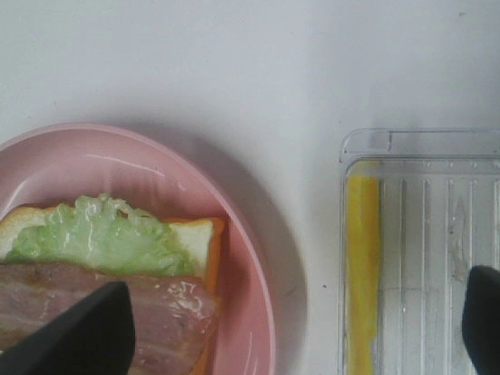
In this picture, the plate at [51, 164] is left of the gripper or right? Left
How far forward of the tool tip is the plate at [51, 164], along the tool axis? 14.3 centimetres
